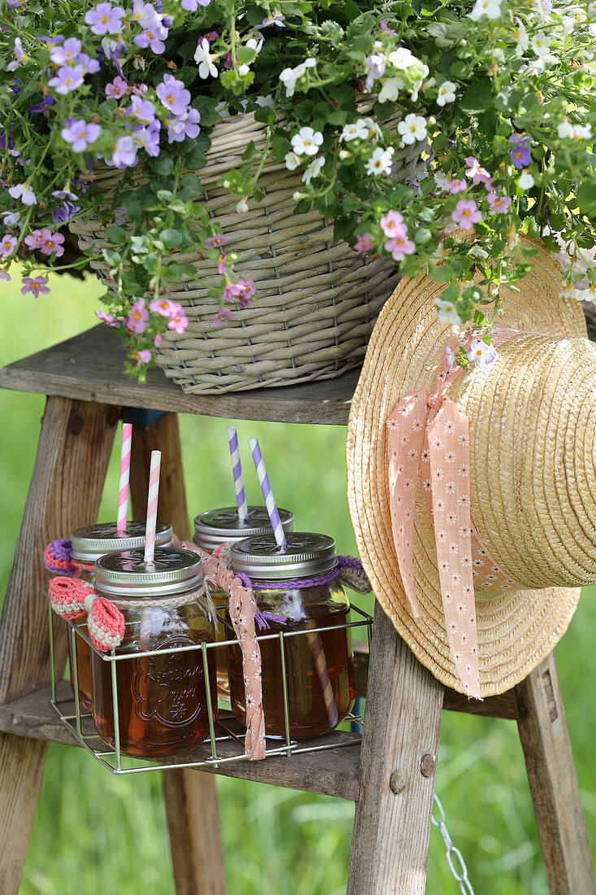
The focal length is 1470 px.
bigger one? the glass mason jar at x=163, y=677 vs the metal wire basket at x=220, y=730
metal wire basket

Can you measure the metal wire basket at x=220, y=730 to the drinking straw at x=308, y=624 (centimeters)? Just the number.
10.5

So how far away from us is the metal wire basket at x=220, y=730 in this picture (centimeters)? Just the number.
102.9

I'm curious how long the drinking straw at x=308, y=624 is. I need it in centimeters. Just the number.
20.3

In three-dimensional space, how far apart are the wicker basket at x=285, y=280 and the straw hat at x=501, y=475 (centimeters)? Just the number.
18.9

